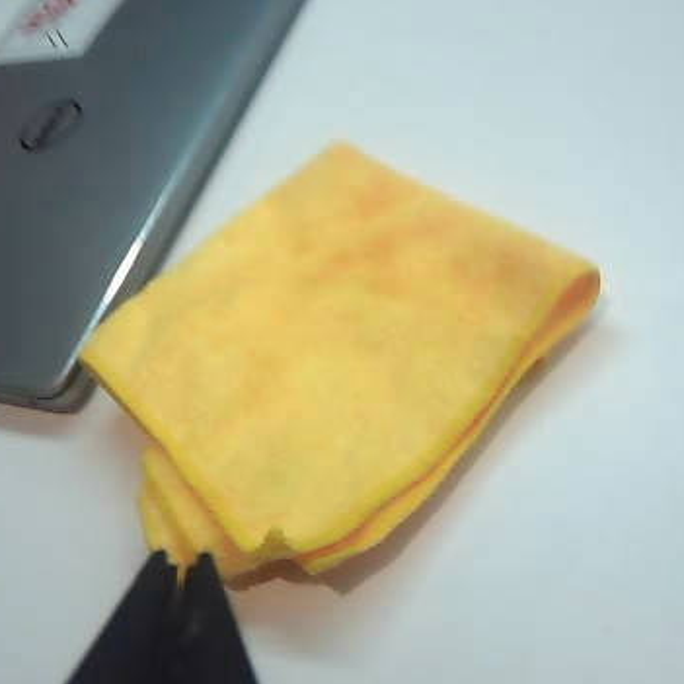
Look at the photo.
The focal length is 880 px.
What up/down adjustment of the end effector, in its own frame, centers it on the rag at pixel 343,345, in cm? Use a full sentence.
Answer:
The up/down offset of the rag at pixel 343,345 from the tool axis, in the end effector's frame, is 11.9 centimeters down.
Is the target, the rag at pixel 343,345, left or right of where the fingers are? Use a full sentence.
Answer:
The side of the gripper that the rag at pixel 343,345 is on is the right.
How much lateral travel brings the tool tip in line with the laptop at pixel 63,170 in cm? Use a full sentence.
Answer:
Lining my fingers up with the laptop at pixel 63,170 takes a sideways move of 10.7 centimeters left.
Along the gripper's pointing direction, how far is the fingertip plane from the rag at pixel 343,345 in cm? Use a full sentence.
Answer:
The remaining forward travel before the fingers are even with the rag at pixel 343,345 is 19.5 centimeters.
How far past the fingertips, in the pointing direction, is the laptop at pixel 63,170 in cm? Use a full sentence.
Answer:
The remaining forward travel before the fingers are even with the laptop at pixel 63,170 is 35.9 centimeters.
